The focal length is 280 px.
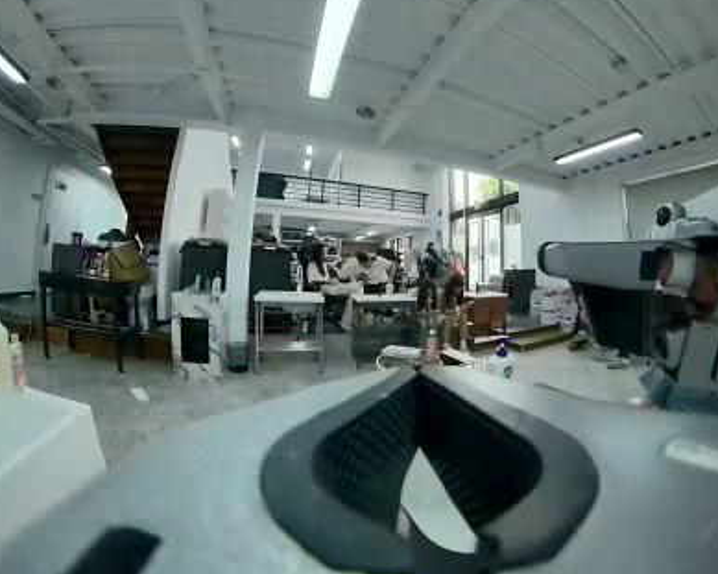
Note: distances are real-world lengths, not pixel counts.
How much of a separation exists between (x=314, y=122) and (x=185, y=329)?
2.737 metres

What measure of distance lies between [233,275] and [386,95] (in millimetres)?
2576

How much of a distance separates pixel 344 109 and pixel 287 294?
7.369ft

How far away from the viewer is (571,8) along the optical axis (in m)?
0.952

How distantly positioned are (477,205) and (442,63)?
156.47 inches

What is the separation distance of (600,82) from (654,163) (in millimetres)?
2543

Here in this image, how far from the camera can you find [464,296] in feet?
12.517

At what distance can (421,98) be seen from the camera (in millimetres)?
2214

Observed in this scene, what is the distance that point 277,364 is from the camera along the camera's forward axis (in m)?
3.221

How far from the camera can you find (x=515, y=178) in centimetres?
390.2

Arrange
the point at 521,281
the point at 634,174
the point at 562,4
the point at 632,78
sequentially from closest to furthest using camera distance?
the point at 562,4, the point at 632,78, the point at 634,174, the point at 521,281

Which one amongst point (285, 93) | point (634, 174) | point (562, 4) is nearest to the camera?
point (562, 4)

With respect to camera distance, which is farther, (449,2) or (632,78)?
(632,78)

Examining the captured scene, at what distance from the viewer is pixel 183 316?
2.538 m

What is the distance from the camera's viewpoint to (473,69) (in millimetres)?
1877

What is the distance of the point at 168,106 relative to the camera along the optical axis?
2.676 metres

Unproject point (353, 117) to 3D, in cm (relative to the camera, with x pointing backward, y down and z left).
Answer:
(-302.6, -206.2, 12.2)

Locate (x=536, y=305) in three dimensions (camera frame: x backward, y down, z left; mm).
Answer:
(-4540, 442, -3218)

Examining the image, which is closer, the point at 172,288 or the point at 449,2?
the point at 449,2

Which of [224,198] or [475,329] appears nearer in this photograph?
[475,329]

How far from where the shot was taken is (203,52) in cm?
170.9

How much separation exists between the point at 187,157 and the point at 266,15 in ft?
7.635

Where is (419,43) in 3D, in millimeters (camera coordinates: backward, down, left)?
(-1677, -1946, -430)
